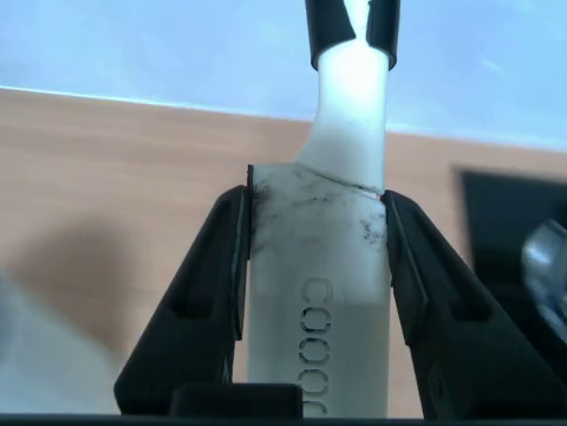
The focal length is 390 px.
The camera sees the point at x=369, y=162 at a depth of 0.130 m.
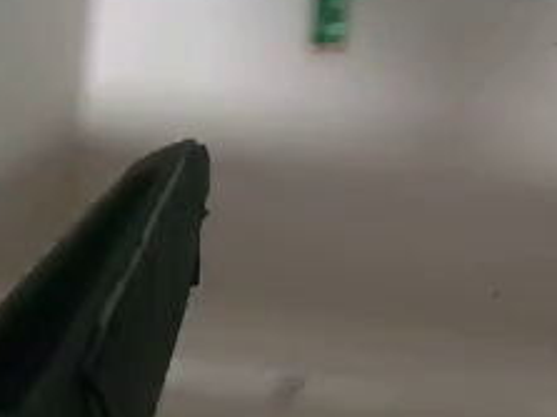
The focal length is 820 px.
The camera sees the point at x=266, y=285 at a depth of 0.371 m.
